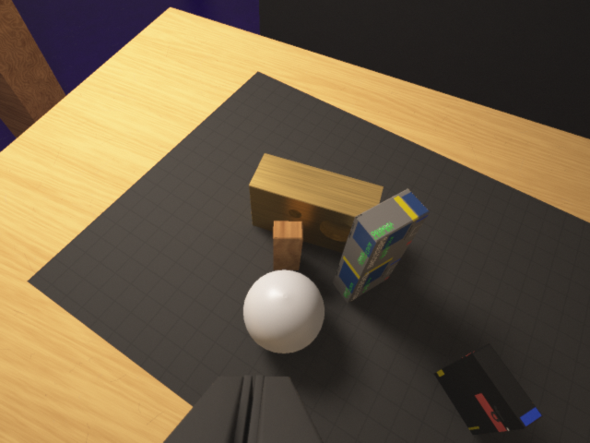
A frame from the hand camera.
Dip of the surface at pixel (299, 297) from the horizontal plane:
20 degrees
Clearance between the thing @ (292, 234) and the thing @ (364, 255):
3.0 centimeters
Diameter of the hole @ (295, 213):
1.1 centimeters
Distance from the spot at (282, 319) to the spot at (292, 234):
6.1 centimeters
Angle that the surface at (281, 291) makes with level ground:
9 degrees
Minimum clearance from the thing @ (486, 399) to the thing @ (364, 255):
7.5 centimeters
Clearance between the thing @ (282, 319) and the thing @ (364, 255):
2.3 centimeters
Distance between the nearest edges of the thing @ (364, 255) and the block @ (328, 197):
0.7 centimeters
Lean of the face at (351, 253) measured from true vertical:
0 degrees
